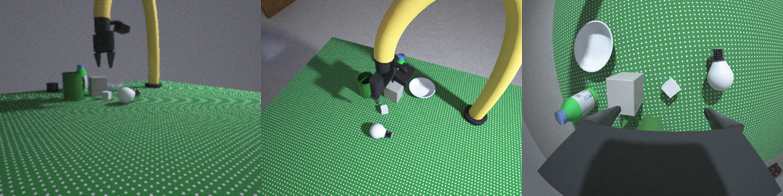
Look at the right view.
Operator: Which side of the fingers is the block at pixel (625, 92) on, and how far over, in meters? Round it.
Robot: 0.06m left
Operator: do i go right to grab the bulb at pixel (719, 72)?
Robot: yes
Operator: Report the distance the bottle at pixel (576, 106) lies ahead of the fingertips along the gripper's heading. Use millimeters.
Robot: 32mm
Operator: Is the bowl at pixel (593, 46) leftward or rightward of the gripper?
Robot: left
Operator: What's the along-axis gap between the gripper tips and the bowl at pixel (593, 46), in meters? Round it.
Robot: 0.11m
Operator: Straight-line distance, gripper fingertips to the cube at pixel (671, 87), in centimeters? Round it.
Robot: 9cm
